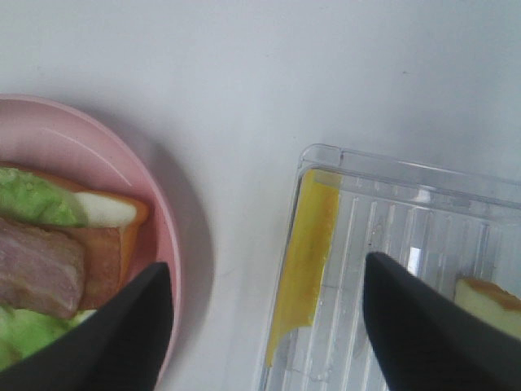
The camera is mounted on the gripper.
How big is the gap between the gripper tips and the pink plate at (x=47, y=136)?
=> roughly 188 mm
